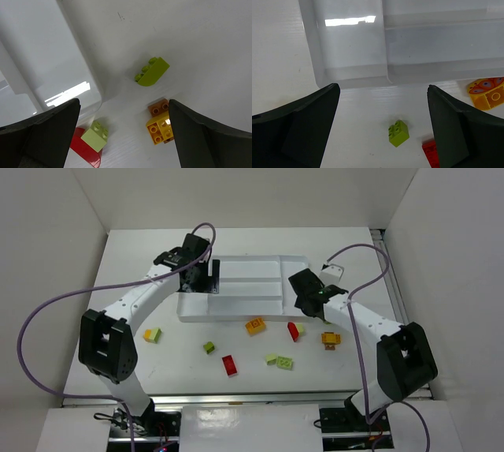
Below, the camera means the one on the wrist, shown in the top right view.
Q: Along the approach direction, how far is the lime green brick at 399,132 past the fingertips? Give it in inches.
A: 0.6
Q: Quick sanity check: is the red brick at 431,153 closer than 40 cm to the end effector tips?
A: yes
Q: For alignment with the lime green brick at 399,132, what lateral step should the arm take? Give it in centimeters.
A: right 2.4
